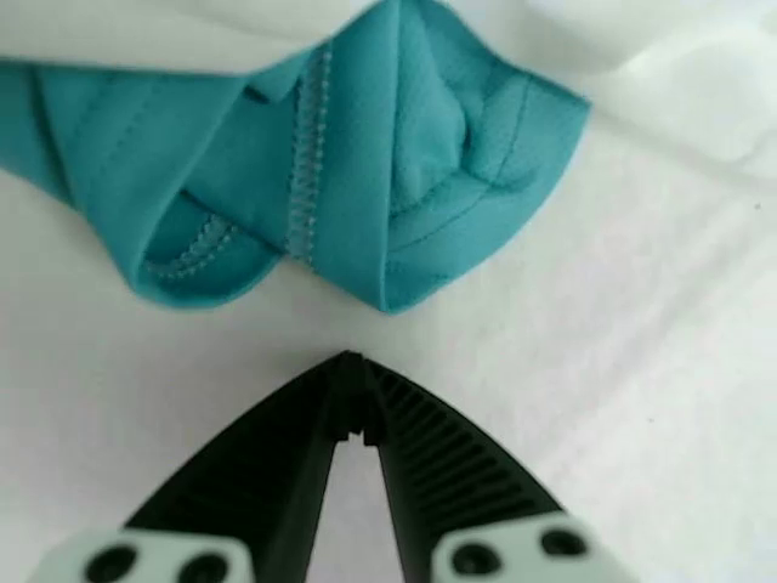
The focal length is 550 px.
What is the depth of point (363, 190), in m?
0.096
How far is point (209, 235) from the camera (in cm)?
10.9
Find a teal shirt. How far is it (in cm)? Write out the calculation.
Position in the image: (413, 158)
Endpoints: (70, 205), (582, 126)
Size in the image = sqrt((582 - 70)^2 + (205 - 126)^2) = 518 px
Actual size: about 9.2 cm
Depth = focal length * actual size / size in the image = 550 * 9.2 / 518 = 9.8 cm
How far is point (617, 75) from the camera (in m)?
0.099
